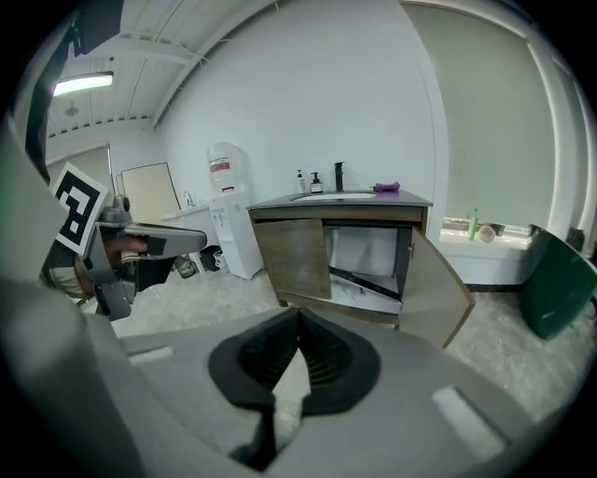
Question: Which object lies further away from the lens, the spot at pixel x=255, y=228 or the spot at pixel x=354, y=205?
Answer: the spot at pixel x=255, y=228

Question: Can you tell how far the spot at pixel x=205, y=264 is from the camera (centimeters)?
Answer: 158cm

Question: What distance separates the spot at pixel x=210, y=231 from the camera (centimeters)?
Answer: 168cm

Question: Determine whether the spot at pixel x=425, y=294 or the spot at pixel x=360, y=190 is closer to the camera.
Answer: the spot at pixel x=425, y=294

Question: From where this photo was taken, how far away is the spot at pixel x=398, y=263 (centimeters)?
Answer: 75cm

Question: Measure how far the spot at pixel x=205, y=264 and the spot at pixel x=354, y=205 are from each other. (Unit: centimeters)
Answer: 184cm

